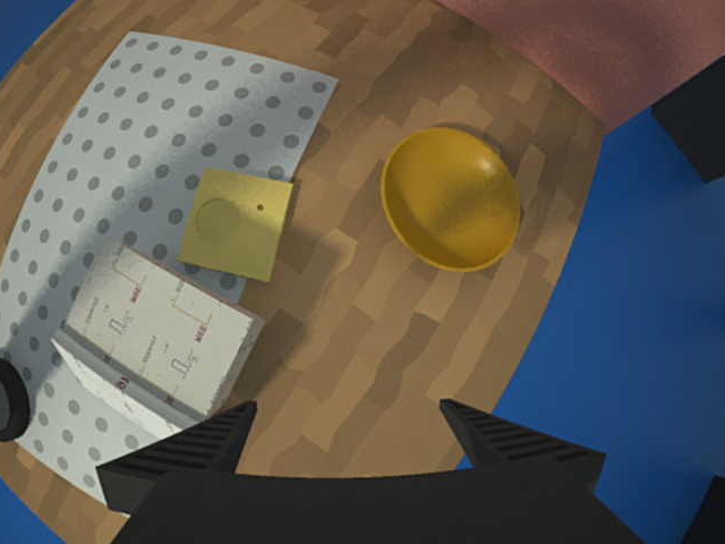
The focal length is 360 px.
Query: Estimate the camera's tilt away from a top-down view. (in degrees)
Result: 12 degrees.
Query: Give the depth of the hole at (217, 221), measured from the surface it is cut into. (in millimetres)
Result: 3 mm.
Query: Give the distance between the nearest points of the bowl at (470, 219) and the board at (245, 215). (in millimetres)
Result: 74 mm.
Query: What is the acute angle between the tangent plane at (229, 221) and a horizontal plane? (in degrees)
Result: 0 degrees.
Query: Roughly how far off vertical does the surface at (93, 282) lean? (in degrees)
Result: 90 degrees.
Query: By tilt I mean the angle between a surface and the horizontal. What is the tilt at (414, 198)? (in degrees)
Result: 2 degrees.
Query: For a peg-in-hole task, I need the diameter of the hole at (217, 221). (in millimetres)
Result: 41 mm.
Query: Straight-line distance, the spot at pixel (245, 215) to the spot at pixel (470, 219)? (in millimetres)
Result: 200 mm.
